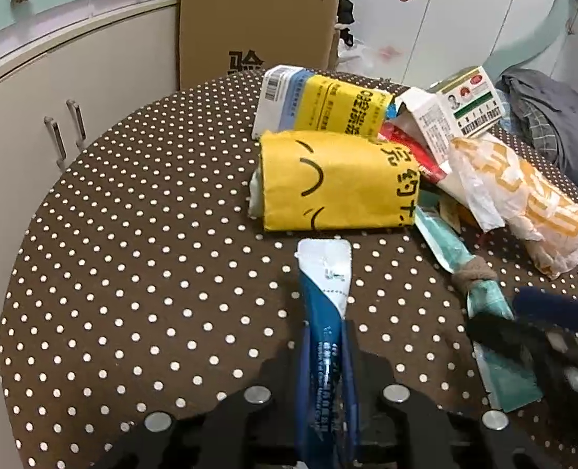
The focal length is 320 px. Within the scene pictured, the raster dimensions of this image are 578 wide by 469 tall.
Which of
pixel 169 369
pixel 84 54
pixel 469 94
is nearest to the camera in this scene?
pixel 169 369

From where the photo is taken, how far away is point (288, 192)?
0.168 m

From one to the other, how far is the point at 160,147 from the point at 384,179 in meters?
0.176

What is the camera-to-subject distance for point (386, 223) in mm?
185

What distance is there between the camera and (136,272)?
16.0cm

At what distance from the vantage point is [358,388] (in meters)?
0.076

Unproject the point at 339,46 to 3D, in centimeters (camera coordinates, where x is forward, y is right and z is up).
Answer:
(118.9, 19.4, 80.1)

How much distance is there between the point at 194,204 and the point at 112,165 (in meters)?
0.090

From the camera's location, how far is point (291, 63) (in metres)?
0.839

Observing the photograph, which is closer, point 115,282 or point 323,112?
point 115,282

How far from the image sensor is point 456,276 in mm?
161

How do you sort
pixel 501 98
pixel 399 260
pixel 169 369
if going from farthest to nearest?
pixel 501 98, pixel 399 260, pixel 169 369

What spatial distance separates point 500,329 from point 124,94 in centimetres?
85.1

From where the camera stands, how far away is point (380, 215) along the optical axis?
0.182 metres

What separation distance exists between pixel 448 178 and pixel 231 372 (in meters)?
0.164

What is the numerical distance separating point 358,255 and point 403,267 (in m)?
0.026

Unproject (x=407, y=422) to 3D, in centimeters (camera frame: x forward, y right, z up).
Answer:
(6.0, 2.6, -4.2)

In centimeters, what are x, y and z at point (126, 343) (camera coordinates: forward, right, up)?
(13.3, -7.8, -5.0)

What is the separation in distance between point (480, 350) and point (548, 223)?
0.333ft

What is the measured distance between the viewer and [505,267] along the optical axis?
18.0cm

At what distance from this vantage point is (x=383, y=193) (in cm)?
17.6

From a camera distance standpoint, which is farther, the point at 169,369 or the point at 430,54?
the point at 430,54
